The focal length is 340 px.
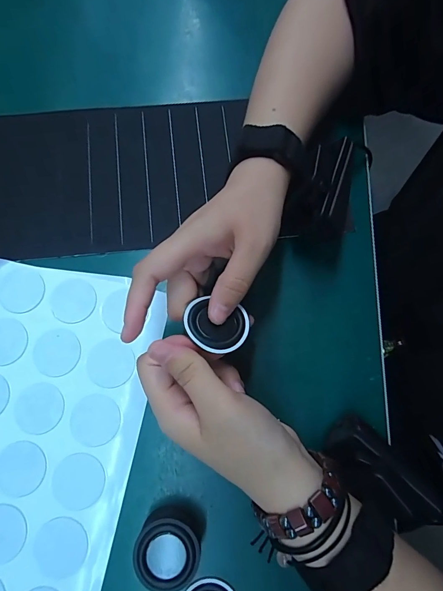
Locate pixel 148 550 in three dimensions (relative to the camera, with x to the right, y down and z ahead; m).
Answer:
(-0.043, 0.151, 0.184)

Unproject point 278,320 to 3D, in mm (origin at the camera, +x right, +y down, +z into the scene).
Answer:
(45, 22, 265)

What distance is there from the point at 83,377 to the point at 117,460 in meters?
0.064

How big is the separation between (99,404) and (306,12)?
0.334m

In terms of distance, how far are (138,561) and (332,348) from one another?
195 mm

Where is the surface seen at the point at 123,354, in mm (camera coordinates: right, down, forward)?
(-73, 46, 248)

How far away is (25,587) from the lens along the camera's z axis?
19.7cm

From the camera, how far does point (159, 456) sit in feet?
0.753

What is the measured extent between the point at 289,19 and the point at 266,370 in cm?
27.5

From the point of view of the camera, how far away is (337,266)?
0.268 m

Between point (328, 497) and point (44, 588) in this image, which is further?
point (44, 588)

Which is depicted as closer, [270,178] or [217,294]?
[217,294]

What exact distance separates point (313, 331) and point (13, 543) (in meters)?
0.256

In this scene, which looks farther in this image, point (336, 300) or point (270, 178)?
point (336, 300)

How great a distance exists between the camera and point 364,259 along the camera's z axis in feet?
0.893

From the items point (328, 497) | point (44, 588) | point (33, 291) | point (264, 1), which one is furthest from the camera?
point (264, 1)

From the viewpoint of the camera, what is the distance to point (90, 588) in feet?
0.648

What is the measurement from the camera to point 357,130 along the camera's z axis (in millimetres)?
328

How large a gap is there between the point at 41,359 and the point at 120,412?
0.236ft

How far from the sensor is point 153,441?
9.14 inches

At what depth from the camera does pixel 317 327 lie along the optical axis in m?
0.267

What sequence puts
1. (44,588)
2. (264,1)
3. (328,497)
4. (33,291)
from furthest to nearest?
(264,1)
(33,291)
(44,588)
(328,497)

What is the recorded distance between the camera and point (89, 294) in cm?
26.2
